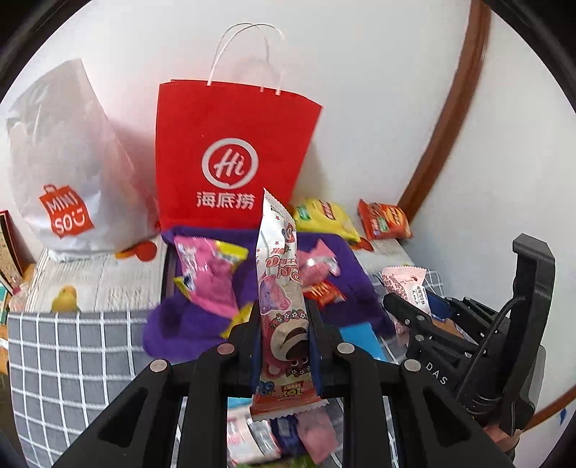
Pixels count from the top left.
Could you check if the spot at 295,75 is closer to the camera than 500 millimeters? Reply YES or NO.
YES
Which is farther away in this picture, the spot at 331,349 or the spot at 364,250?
The spot at 364,250
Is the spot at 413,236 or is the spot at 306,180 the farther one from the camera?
The spot at 413,236
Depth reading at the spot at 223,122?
255 millimeters
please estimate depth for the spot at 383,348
321 millimeters
